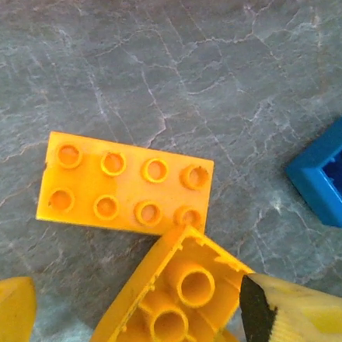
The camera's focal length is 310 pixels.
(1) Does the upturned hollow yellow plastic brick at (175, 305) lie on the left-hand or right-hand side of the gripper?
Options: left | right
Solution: right
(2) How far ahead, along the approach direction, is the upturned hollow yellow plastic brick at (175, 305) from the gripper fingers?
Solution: 6 mm
